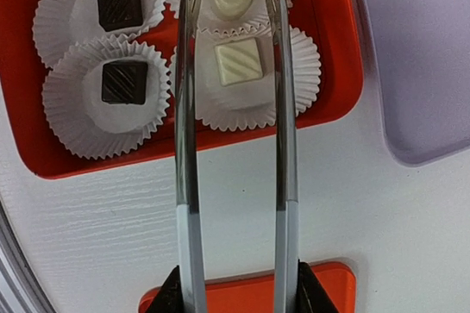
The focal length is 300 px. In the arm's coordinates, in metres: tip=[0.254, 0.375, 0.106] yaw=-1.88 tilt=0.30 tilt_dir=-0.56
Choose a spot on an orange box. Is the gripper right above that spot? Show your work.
Orange box: pixel (322, 12)
Where the gripper would land: (226, 179)
Error right in the picture ≈ 0.058 m
Error up in the picture ≈ 0.108 m
Picture right, in the arm's axes = (cos(yaw), sin(yaw)) = (cos(-1.88), sin(-1.88)) = (-0.304, -0.953)
Picture up, in the arm's axes = (-sin(yaw), cos(yaw)) = (0.953, -0.304)
Move = error right × picture right + error up × picture up = 0.058 × (-0.304, -0.953) + 0.108 × (0.953, -0.304) = (0.085, -0.088) m
Goal = tip + move = (0.254, 0.375) + (0.085, -0.088) = (0.339, 0.287) m
Distance to move = √(0.085² + (-0.088)²) = 0.122 m
Lined up (within 0.02 m)? 0.122 ≥ 0.02, so no
